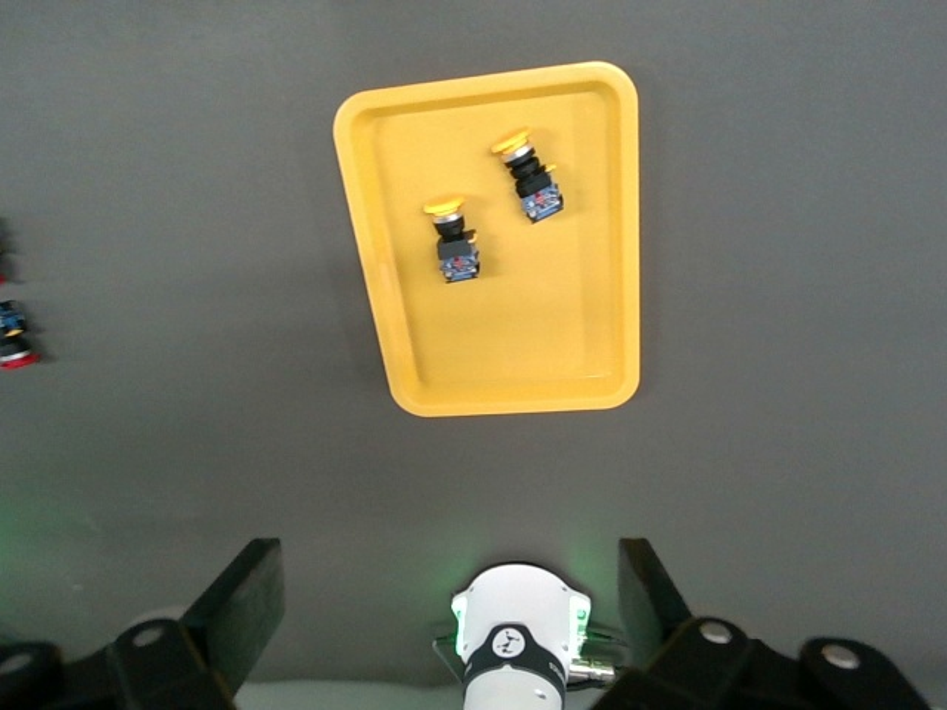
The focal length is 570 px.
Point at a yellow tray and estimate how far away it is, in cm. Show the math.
Location: (534, 336)
Edge pixels: (483, 75), (501, 412)
Size in the image = √((501 − 483)² + (412 − 75)²) = 337 px
Physical size ≈ 33.4 cm
Distance from the camera = focal length × physical size ÷ size in the image = 570 × 33.4 ÷ 337 = 56.5 cm
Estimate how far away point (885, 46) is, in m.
0.46
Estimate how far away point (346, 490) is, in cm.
74.0
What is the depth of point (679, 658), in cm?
9.8
